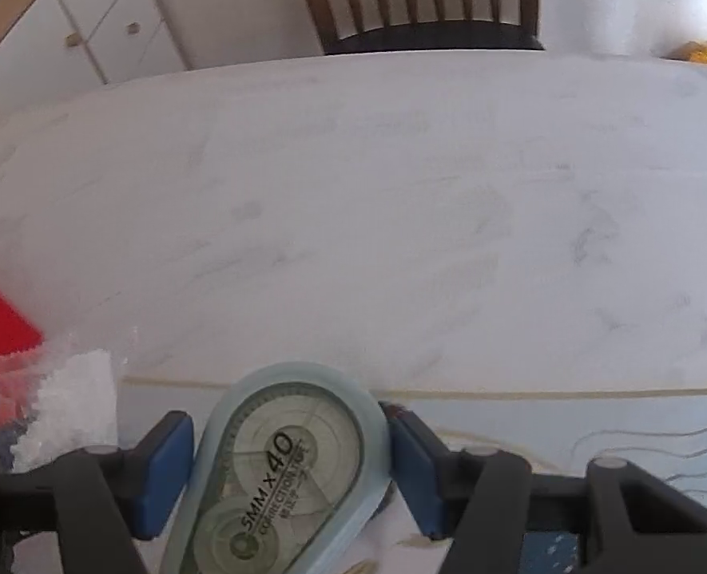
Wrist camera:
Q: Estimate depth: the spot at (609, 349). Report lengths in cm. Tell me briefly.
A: 30.4 cm from the camera.
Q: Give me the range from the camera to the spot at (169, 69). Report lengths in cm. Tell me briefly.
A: The spot at (169, 69) sits about 115.5 cm away.
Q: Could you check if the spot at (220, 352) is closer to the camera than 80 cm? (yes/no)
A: yes
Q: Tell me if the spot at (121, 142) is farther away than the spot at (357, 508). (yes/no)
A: yes
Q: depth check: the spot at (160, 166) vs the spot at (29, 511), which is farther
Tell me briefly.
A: The spot at (160, 166) is farther.
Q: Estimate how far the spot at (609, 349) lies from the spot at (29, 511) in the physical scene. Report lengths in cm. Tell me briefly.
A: They're about 29.5 cm apart.
